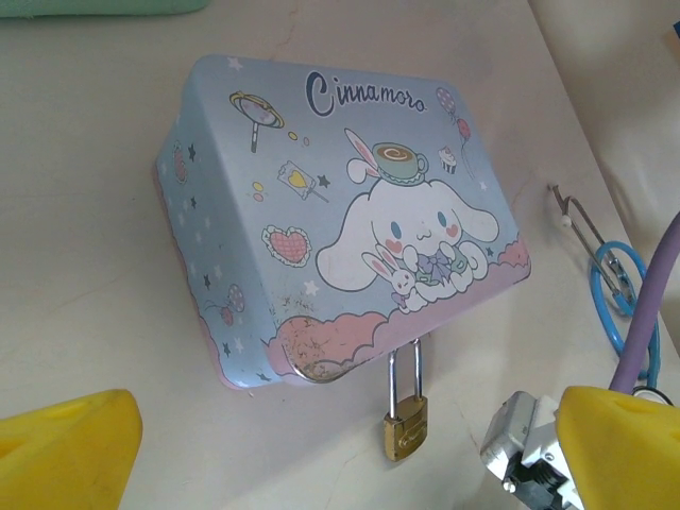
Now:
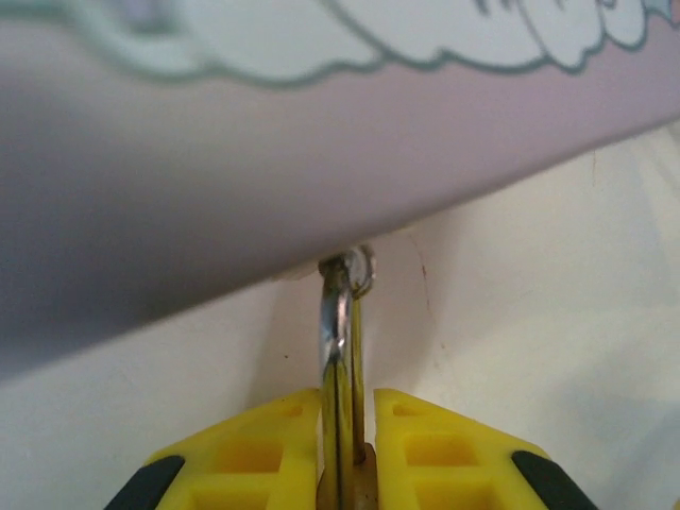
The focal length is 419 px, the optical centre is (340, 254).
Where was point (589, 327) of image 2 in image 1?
[512, 360]
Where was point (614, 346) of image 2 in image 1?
[528, 370]
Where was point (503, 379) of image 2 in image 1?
[468, 385]
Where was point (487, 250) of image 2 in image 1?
[456, 322]
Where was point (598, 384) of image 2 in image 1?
[519, 390]
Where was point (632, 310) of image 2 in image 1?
[538, 350]
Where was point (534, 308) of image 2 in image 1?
[482, 350]
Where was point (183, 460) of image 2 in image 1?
on the gripper
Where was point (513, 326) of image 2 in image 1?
[472, 359]
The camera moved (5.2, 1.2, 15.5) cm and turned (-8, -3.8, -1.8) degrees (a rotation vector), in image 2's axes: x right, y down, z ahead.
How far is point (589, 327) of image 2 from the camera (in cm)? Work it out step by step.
In image 1: (512, 360)
Lens distortion: small
Corrected for the turn = (512, 360) rotated by (8, 3.8, 1.8) degrees = (538, 307)
Shift in x = 538 − 589 = -51 px
Pixels from centre = 538 − 340 = 198 px
Depth = (focal length × move right − pixels from centre × move ahead) ÷ shift = (419 × 5.2 − 198 × 15.5) ÷ (-51) = (2178.8 − 3069) ÷ (-51) = -890.2 ÷ (-51) = 17.5 cm
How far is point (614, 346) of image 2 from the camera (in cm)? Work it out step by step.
In image 1: (528, 370)
Lens distortion: small
Corrected for the turn = (528, 370) rotated by (8, 3.8, 1.8) degrees = (553, 318)
Shift in x = 553 − 614 = -61 px
Pixels from centre = 553 − 340 = 213 px
Depth = (focal length × move right − pixels from centre × move ahead) ÷ shift = (419 × 5.2 − 213 × 15.5) ÷ (-61) = (2178.8 − 3301.5) ÷ (-61) = -1122.7 ÷ (-61) = 18.4 cm
